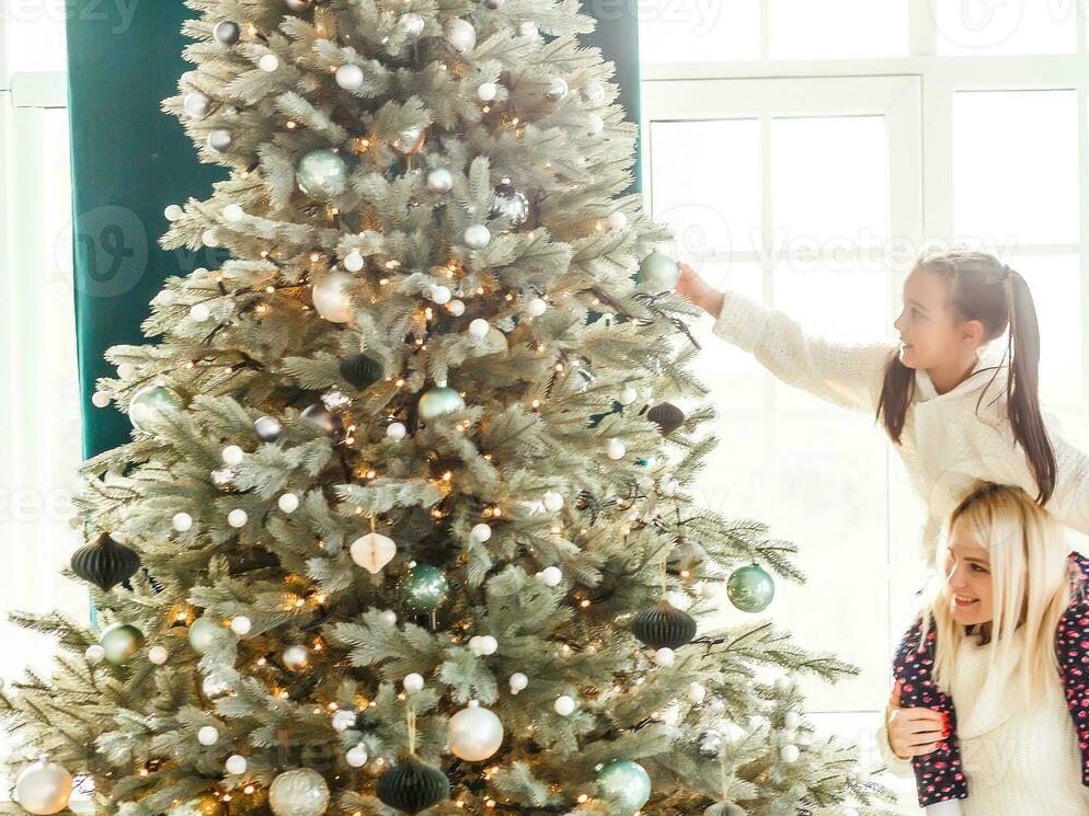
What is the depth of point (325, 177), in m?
5.257
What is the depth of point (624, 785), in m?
5.228
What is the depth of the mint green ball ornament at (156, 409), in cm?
531.7
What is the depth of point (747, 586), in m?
5.487
